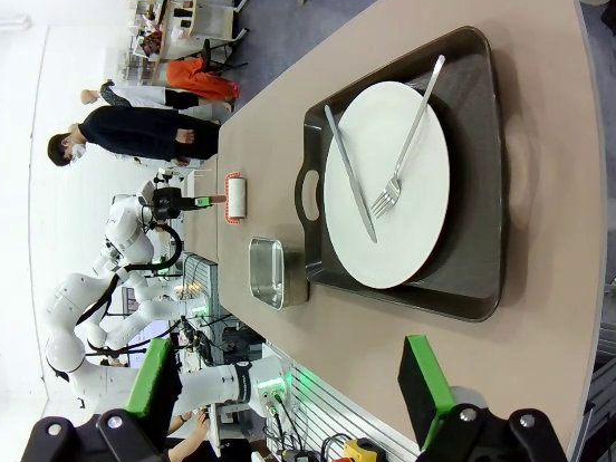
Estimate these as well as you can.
Tell me how far into the scene the surface at [463, 70] sits, measured from the camera. A rough figure will do.
Answer: around 39 centimeters
Could you estimate how far the surface at [393, 356] is from the camera? A rough figure will do.
Answer: around 51 centimeters
how far is it the surface at [393, 356] to the surface at [320, 248]
A rough figure will do.
Answer: around 23 centimeters
Please tell me the depth of the surface at [490, 78] as seen from the camera. A rough figure will do.
Answer: around 33 centimeters
Estimate the camera's range to the surface at [152, 61]. A rough figure will do.
Answer: around 426 centimeters
depth of the surface at [64, 265] relative to the surface at [320, 248], how much more
A rough figure will do.
Answer: around 325 centimeters
What's the distance to the surface at [164, 205] from the camera position? A rough figure will do.
Answer: around 110 centimeters
